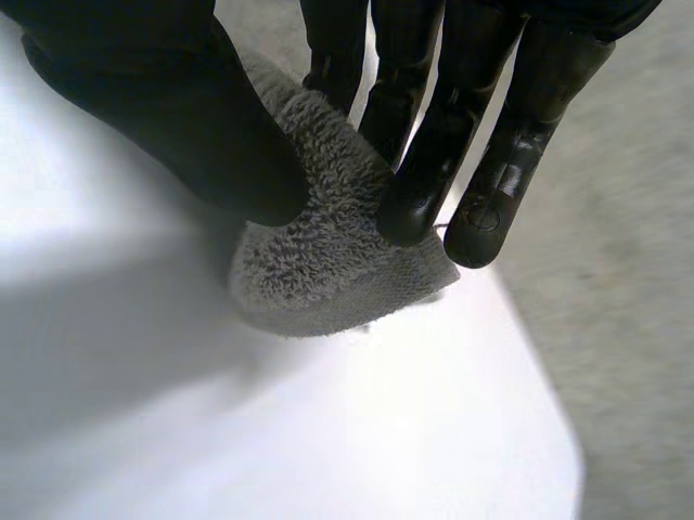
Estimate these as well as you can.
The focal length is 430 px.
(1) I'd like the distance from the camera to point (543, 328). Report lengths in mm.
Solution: 610 mm
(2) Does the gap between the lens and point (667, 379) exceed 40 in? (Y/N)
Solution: N
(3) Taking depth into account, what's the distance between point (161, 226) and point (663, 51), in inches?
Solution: 23 in
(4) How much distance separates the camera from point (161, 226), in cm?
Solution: 23 cm
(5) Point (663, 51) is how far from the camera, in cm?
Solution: 49 cm
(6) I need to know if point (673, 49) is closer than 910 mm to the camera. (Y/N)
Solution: Y
